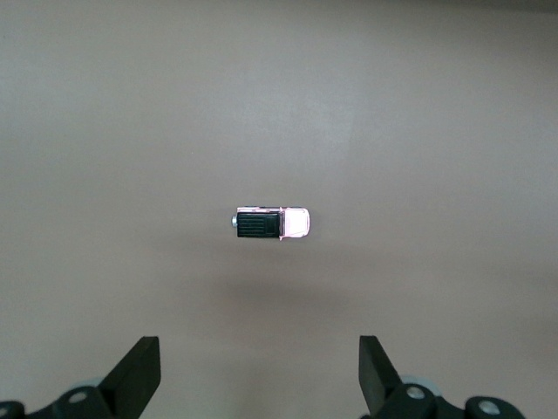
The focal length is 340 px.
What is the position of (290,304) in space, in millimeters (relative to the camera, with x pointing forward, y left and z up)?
(623, -17, -167)

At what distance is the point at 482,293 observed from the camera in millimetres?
607

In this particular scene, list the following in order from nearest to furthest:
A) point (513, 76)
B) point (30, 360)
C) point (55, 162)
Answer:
point (513, 76), point (55, 162), point (30, 360)

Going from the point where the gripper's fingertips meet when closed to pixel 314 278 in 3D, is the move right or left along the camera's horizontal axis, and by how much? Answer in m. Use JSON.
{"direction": "right", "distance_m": 0.070}

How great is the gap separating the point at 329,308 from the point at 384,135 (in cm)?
32.4

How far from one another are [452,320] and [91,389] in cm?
64.6

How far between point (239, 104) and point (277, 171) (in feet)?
0.435

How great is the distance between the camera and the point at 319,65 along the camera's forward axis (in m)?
0.568

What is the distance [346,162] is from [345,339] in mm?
324

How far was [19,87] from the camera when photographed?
1.941ft

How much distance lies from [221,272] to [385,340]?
32.9 cm

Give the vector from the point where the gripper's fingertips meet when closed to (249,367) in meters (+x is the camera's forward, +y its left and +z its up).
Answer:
(0.477, 0.051, -0.230)

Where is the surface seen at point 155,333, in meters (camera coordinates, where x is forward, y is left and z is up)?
(0.640, 0.240, -0.228)

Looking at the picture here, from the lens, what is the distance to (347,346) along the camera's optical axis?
0.629 m

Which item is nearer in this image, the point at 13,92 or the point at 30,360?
the point at 13,92

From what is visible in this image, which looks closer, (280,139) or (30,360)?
(280,139)

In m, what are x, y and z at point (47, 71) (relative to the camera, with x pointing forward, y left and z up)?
(0.586, 0.410, 0.249)

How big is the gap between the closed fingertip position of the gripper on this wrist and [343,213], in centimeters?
45.5

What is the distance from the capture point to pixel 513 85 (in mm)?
560

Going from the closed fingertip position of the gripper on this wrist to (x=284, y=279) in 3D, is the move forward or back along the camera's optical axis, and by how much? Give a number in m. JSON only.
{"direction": "forward", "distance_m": 0.454}

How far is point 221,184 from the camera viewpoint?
601mm

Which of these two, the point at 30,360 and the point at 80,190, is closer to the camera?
the point at 80,190

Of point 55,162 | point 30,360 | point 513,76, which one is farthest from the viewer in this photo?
point 30,360

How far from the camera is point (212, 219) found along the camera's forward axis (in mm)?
610

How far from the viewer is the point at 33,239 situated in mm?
626

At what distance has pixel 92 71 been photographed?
1.914 feet

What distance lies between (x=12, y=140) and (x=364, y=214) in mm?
644
